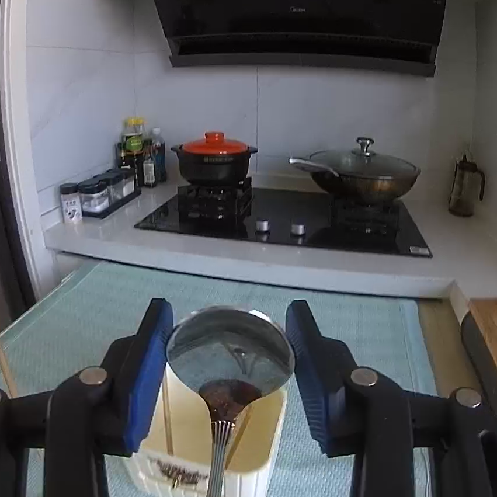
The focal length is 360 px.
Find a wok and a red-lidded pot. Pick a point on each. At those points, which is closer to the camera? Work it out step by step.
Wok: pixel (361, 175), depth ≈ 81.2 cm
Red-lidded pot: pixel (215, 162), depth ≈ 97.4 cm
Depths: 81.2 < 97.4
Closer to the camera: wok
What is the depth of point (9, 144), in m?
0.768
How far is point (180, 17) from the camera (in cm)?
101.3
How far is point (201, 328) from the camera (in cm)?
10.4
